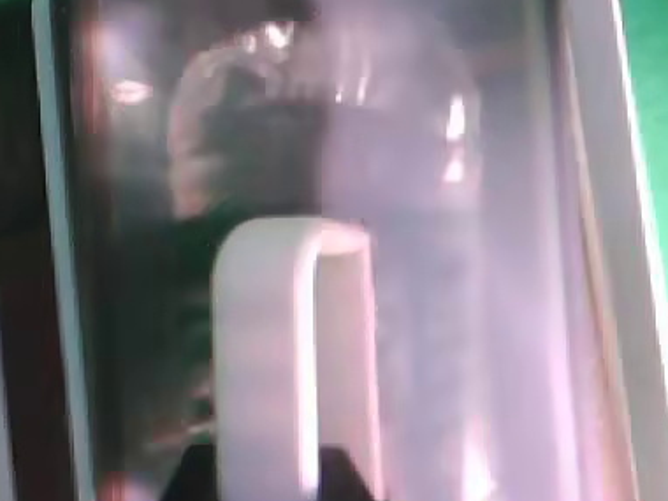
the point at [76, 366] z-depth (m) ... 0.310
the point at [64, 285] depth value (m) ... 0.315
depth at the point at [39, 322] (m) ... 0.316
